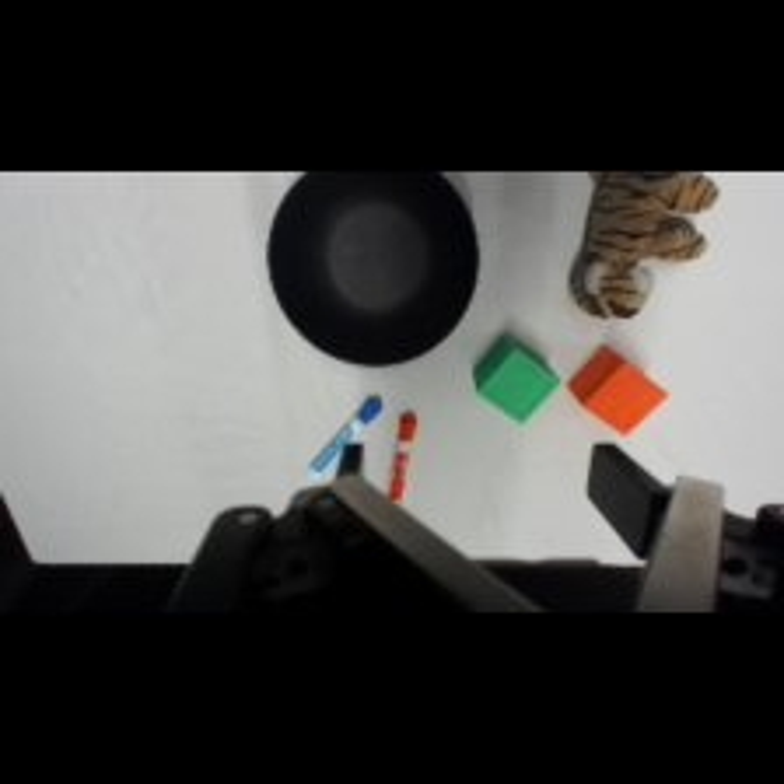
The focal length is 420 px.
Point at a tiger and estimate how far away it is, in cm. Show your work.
Pixel: (638, 236)
Opposite edges: (587, 232), (696, 256)
Size in the image = √((696 − 587)² + (256 − 232)²) = 112 px
True size ≈ 9.1 cm
Distance = focal length × true size ÷ size in the image = 420 × 9.1 ÷ 112 = 34.1 cm
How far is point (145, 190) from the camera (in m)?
0.391
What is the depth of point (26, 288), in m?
0.434
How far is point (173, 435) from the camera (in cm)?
49.4
